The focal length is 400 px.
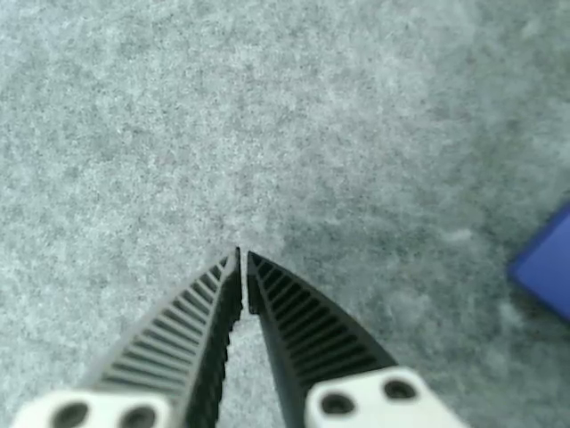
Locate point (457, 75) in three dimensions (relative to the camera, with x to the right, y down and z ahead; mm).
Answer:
(57, -43, 129)

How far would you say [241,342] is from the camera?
140mm

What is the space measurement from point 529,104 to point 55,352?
7.41 inches

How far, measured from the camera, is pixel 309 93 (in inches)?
5.46

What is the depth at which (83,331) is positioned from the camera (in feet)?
0.51

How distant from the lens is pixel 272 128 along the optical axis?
0.464 feet

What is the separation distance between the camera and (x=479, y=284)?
0.12 metres

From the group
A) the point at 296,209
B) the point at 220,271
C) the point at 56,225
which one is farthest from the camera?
the point at 56,225

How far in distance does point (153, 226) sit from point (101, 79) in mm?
61

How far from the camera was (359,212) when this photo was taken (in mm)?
134

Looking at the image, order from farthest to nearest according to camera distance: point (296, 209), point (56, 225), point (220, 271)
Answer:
point (56, 225) → point (296, 209) → point (220, 271)

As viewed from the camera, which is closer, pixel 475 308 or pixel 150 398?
pixel 150 398

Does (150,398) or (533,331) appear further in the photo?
(533,331)

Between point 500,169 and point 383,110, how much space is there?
0.04 m

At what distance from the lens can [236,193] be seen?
0.472ft

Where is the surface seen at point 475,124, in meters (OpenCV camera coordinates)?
(0.062, -0.027, 0.127)

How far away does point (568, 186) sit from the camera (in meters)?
0.12

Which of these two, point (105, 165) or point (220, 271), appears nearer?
point (220, 271)

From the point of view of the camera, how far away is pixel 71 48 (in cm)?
16.2

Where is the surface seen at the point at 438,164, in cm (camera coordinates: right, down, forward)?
(5.2, -1.4, 12.9)

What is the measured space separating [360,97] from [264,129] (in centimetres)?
3.4

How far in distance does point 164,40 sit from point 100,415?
0.13m
